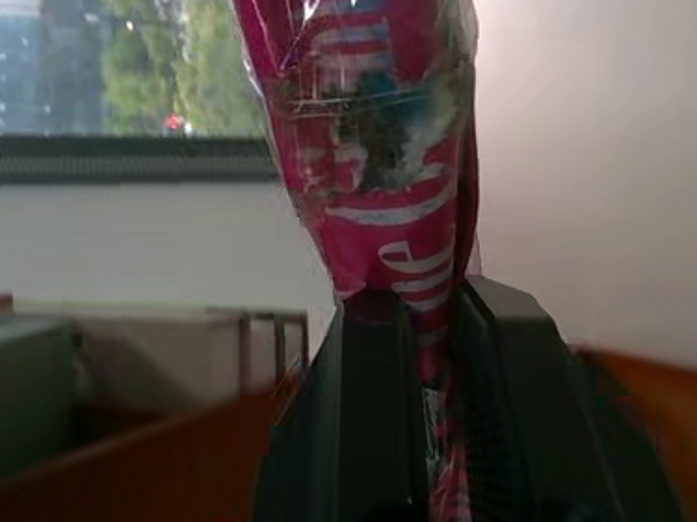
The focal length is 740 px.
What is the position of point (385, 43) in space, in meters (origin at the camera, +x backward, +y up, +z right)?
(-0.074, 0.022, 0.004)

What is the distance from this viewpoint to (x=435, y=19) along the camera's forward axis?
0.244ft

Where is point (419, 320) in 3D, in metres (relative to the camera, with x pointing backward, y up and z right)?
(-0.090, -0.007, 0.009)

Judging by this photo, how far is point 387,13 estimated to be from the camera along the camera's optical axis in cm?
7.3

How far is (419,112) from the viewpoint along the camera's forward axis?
78 millimetres

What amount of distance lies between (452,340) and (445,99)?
3.1 cm

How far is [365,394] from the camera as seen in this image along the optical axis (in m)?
0.07

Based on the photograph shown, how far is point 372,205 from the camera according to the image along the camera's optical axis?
8.3cm

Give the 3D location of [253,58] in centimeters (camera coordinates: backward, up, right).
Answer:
(-7.8, 2.2, -1.0)

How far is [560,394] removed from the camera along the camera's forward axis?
6.9 cm

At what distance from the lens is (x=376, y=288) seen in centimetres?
8.7

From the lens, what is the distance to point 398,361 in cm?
7.4

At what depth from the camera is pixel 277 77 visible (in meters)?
0.08
